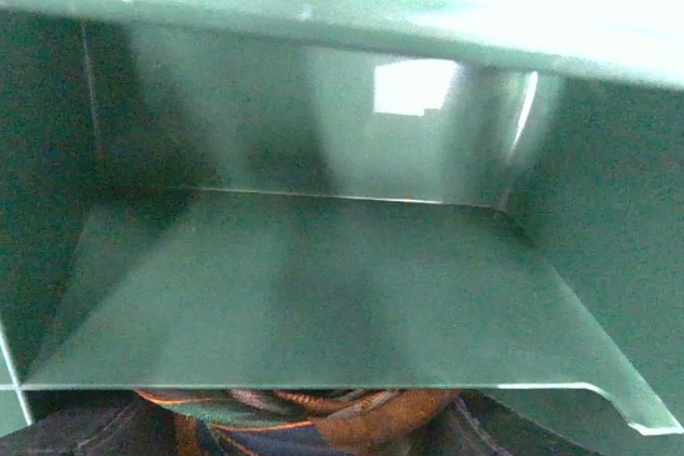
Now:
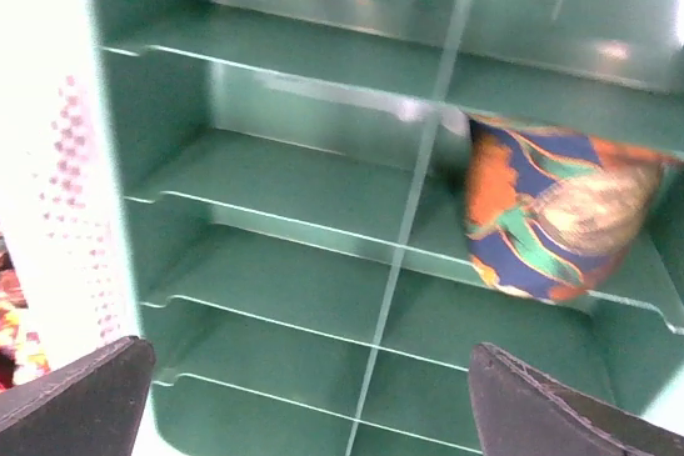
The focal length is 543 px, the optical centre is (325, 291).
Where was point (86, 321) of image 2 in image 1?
out of view
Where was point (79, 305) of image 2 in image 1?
out of view
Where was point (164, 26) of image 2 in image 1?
out of view
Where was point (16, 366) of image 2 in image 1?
out of view
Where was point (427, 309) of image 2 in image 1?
out of view
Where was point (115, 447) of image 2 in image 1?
on the gripper
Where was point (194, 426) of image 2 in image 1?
out of view
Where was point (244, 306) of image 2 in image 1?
out of view
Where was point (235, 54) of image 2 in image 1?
out of view
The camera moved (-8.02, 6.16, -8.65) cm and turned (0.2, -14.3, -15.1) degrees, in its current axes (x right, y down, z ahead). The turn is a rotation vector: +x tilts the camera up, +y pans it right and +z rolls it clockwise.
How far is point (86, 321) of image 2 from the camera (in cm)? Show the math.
Match in image 1: out of view, so can't triangulate
Estimated depth ≈ 25.5 cm
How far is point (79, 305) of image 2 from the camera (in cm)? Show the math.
Match in image 1: out of view, so can't triangulate
Estimated depth ≈ 24.9 cm
